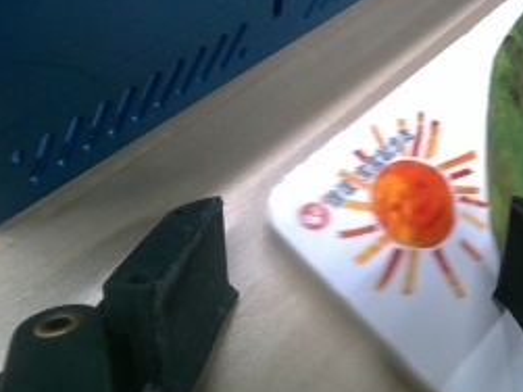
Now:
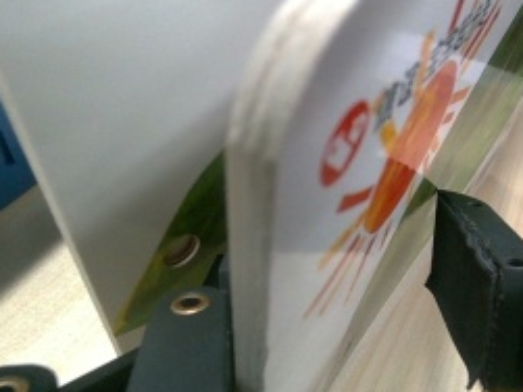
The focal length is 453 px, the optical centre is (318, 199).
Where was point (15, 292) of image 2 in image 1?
[257, 170]
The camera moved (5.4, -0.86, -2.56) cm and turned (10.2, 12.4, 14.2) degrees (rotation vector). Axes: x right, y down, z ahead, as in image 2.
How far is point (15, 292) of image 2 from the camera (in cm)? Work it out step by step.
In image 1: (257, 170)
Lens distortion: small
Corrected for the turn = (257, 170) rotated by (-10.2, -12.4, -14.2) degrees = (157, 281)
Shift in x = 157 - 15 = 142 px
Pixels from centre = 157 - 318 = -161 px
Depth = (focal length × move right - pixels from centre × move ahead) / shift = (453 × 5.4 - (-161) × (-2.56)) / 142 = (2446.2 - 412.16) / 142 = 2034.04 / 142 = 14.3 cm
